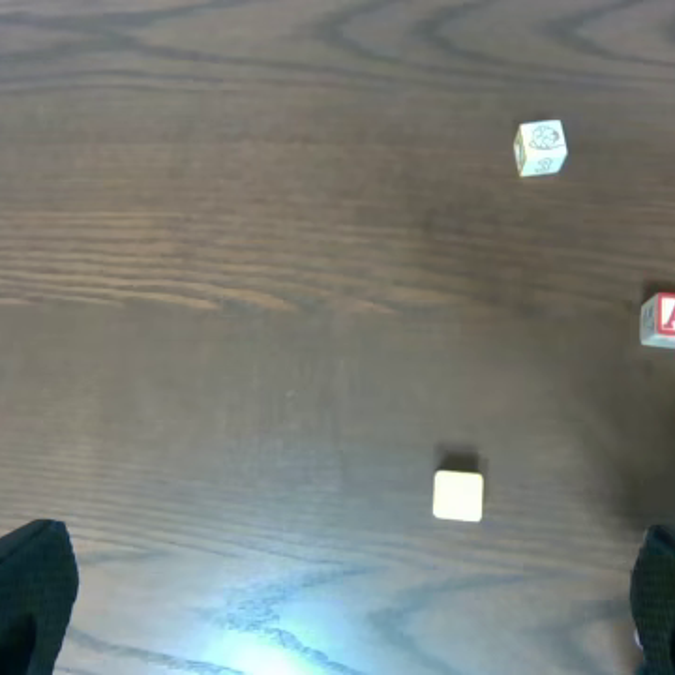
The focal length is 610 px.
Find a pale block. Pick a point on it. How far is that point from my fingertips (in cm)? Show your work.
Where the fingertips would meet: pixel (341, 553), depth ≈ 9.5 cm
Pale block: pixel (458, 484), depth ≈ 39.4 cm
Ahead = object depth - fingertip depth = 39.4 - 9.5 = 29.9 cm
Right of the fingertips ≈ 7.2 cm
Down from the fingertips ≈ 6.1 cm
Straight-line distance = sqrt(ahead^2 + right^2 + down^2) = sqrt(29.9^2 + 7.2^2 + 6.1^2) = 31.4 cm
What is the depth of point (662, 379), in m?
0.428
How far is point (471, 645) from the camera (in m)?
0.399
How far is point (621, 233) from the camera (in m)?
0.456
